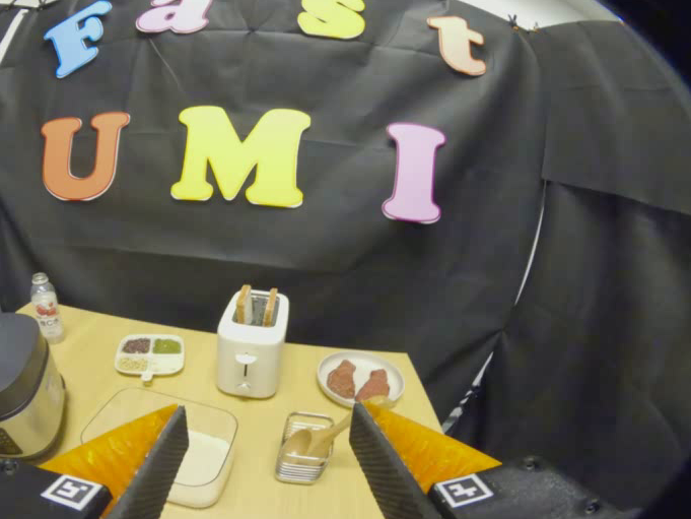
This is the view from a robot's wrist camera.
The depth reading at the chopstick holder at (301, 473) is 15.3 in.
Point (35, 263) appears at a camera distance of 26.9 in.
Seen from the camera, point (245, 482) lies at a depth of 14.4 in.
